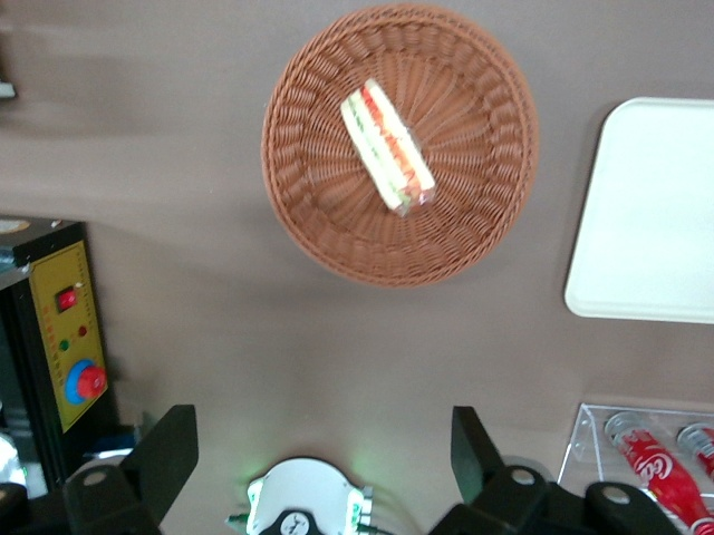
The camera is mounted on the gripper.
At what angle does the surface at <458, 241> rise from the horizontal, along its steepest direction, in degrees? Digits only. 57
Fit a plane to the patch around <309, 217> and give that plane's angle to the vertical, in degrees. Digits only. 31
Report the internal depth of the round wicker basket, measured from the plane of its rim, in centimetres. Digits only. 4.6
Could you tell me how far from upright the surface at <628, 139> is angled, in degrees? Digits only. 89
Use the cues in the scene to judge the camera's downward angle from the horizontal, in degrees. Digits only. 69
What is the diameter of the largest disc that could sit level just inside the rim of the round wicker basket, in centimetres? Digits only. 27.3
